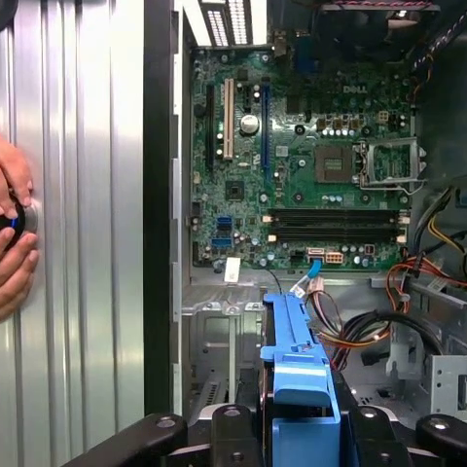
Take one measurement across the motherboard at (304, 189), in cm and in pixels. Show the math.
Physical size: about 21.4 cm
Endpoints: (303, 264), (307, 73)
Apparent size = sqrt((307 - 303)^2 + (264 - 73)^2) = 191 px
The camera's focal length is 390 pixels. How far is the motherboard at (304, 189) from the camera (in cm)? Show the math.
Depth = focal length * physical size / apparent size = 390 * 21.4 / 191 = 43.7 cm
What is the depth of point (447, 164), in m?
0.359
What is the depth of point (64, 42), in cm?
44.1
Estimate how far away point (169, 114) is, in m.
0.276
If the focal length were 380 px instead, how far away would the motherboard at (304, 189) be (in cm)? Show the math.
Depth = focal length * physical size / apparent size = 380 * 21.4 / 191 = 42.6 cm
